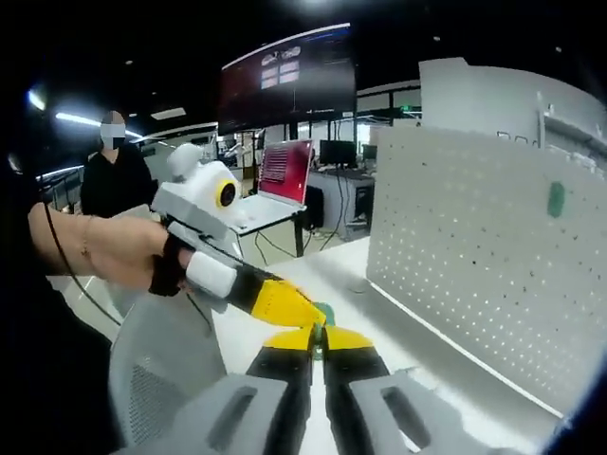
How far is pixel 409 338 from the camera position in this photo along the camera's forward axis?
322mm

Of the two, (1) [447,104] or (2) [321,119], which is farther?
(1) [447,104]

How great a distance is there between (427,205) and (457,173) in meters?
0.081

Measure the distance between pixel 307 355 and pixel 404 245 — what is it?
35.0cm

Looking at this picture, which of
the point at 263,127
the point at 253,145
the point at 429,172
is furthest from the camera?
the point at 253,145

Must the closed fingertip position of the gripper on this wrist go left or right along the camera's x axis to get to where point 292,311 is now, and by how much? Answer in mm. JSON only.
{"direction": "left", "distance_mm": 26}

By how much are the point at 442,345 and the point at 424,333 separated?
0.050 metres

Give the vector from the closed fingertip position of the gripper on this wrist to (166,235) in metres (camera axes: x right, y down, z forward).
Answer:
(-0.130, -0.053, 0.000)

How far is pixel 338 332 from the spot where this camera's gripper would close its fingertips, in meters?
0.024

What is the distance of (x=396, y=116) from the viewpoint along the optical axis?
10.722 feet

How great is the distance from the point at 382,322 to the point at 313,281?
0.212 metres

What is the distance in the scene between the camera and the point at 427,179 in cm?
29.3

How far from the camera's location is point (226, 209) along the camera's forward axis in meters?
0.176

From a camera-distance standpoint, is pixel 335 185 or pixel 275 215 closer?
pixel 275 215

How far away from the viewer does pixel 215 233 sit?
6.96 inches

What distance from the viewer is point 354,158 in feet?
9.569

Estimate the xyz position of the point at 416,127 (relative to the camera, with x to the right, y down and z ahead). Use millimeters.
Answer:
(175, -182, 279)

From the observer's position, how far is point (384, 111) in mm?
3500

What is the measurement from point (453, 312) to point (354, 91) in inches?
23.11

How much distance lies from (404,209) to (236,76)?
2.669 ft

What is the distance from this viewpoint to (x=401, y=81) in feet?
8.797

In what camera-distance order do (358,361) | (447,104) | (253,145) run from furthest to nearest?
(253,145) → (447,104) → (358,361)

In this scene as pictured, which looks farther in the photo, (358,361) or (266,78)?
(266,78)

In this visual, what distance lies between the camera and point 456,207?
0.256 metres

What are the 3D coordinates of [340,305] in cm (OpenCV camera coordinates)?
(5.7, 16.3, 42.7)

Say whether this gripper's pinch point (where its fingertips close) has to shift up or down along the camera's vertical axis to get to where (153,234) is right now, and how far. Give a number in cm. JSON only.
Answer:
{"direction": "up", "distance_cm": 5.4}

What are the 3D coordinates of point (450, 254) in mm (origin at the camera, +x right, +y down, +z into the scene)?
(226, 36, 282)
